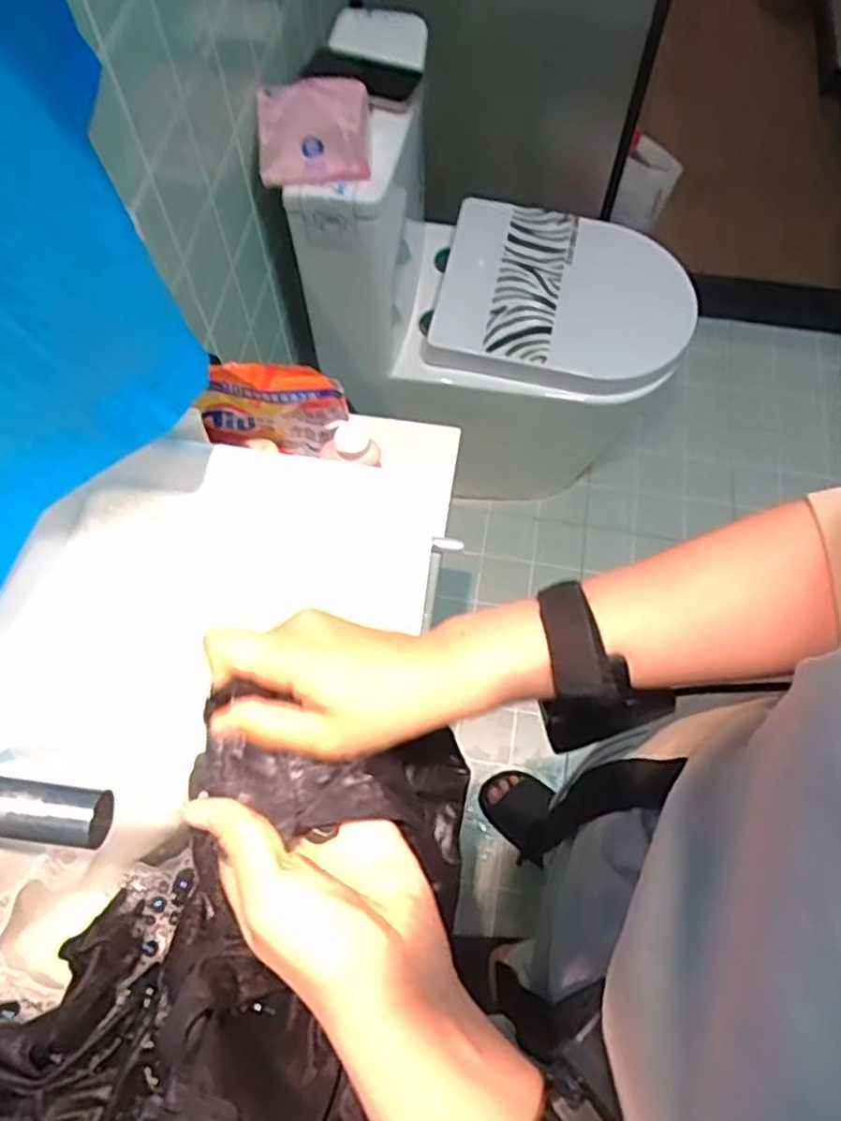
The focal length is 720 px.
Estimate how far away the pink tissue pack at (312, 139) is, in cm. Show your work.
Edge pixels: (257, 133), (370, 133)
True span ≈ 13.6 cm
Span in pixels = 370 − 257 = 113 px
Depth = focal length × true span / span in pixels = 720 × 13.6 / 113 = 86.7 cm
